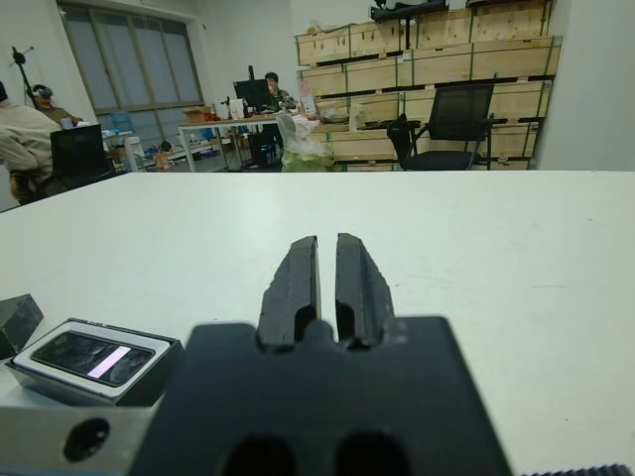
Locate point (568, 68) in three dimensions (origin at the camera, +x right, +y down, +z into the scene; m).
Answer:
(1.518, -1.172, 1.810)

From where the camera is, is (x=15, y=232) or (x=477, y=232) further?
(x=15, y=232)

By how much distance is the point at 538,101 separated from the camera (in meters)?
2.082

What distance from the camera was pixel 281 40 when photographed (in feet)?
12.091

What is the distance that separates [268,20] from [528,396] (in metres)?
4.711

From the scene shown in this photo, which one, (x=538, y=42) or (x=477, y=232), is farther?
(x=538, y=42)

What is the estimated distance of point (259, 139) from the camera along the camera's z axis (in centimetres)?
347.7

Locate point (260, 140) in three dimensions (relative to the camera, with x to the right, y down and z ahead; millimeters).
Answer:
(-796, -1354, 3491)

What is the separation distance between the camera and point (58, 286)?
0.315 meters

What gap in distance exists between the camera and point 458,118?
6.740 feet

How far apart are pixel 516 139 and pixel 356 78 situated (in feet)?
4.514

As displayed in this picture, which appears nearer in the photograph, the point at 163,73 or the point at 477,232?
the point at 477,232

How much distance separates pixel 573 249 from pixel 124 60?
5239 mm

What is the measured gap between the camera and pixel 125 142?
3.276 metres

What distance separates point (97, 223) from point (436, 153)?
213.8 centimetres

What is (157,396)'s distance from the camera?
0.177 m

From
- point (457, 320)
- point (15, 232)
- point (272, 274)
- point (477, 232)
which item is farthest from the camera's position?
point (15, 232)

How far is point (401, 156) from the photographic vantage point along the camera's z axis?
7.097 feet

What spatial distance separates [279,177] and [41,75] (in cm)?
401.1

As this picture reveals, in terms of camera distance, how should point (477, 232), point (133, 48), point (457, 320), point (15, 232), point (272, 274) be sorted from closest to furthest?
point (457, 320), point (272, 274), point (477, 232), point (15, 232), point (133, 48)

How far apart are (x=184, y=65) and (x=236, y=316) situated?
5.717 metres

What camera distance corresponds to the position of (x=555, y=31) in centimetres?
190.9

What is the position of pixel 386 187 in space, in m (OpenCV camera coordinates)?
(0.104, -0.117, 0.519)
